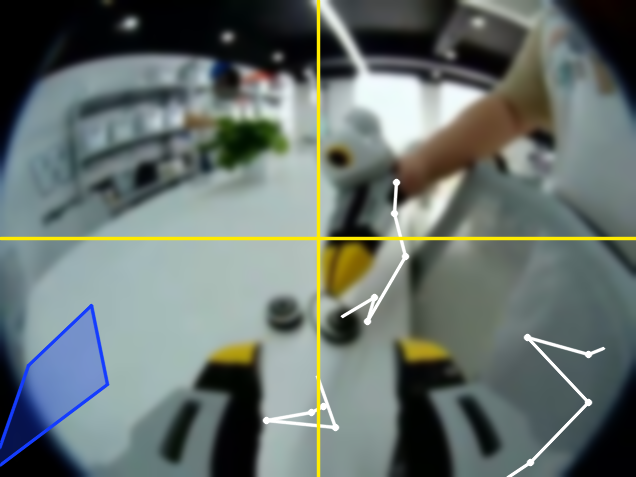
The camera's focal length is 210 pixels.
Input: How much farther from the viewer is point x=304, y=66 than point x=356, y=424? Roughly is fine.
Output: The distance from the camera to point x=304, y=66 minus the distance to point x=356, y=424 comes out to 3.6 m.
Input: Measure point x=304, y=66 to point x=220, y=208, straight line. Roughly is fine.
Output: The Euclidean distance from point x=304, y=66 to point x=220, y=208 measures 5.0 m.
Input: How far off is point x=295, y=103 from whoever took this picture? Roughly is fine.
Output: Point x=295, y=103 sits 4.4 m from the camera.
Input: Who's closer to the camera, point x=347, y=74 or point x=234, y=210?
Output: Between point x=347, y=74 and point x=234, y=210, the one more in the foreground is point x=234, y=210.
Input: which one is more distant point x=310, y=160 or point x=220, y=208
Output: Between point x=310, y=160 and point x=220, y=208, the one lying at greater depth is point x=310, y=160.
